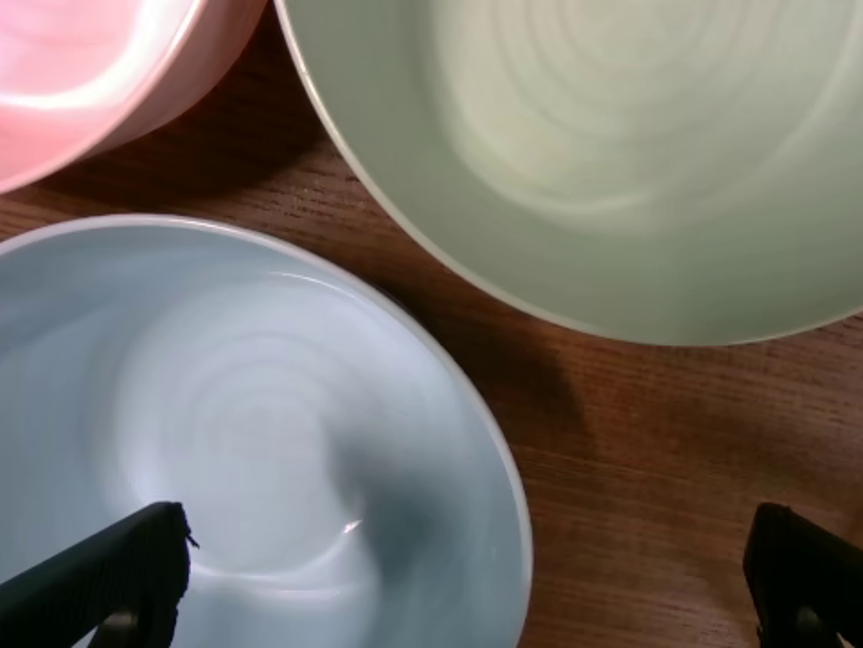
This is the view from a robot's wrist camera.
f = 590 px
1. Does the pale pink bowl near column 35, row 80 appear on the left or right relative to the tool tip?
left
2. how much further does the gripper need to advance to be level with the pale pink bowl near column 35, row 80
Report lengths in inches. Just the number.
2.6
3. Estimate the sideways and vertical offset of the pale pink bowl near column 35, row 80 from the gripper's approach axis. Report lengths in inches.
left: 3.7 and up: 2.6
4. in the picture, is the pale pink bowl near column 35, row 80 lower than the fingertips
no
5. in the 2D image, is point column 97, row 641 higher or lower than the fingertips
lower
